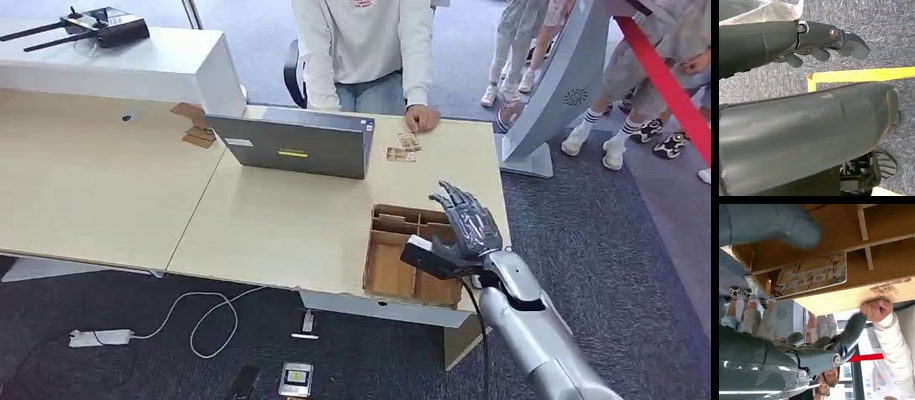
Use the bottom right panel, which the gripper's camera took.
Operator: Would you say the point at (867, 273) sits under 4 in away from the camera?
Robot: no
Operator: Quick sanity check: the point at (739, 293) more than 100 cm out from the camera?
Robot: yes
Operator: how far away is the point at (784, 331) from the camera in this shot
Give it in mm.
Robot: approx. 1356 mm
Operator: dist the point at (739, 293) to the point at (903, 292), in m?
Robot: approx. 2.130 m
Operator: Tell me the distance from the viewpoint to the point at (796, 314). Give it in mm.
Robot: approx. 1448 mm
